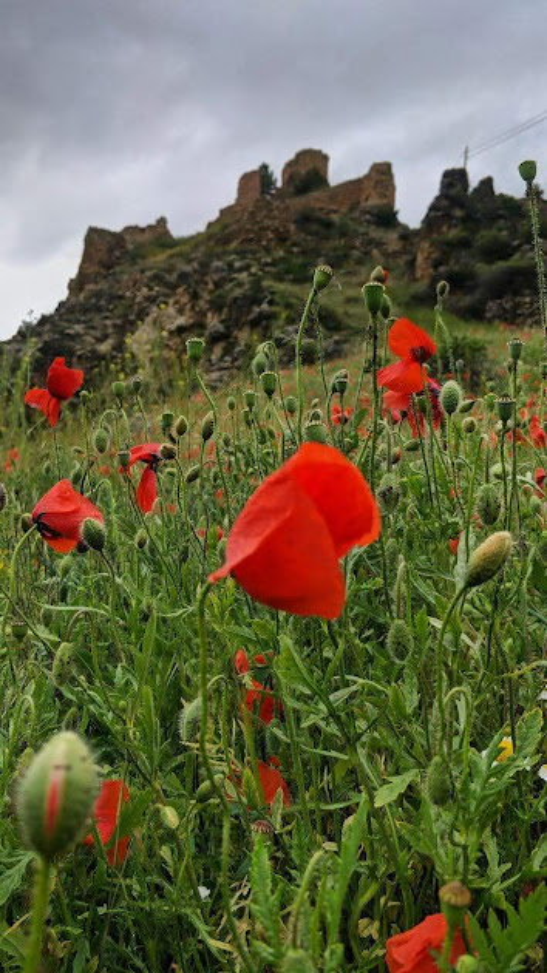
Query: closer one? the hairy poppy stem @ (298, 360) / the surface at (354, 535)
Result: The surface at (354, 535)
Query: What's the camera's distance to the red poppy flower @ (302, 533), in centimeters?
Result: ~42 centimeters
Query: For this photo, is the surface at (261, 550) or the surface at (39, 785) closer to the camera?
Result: The surface at (39, 785)
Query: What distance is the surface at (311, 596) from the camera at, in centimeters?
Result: ~43 centimeters
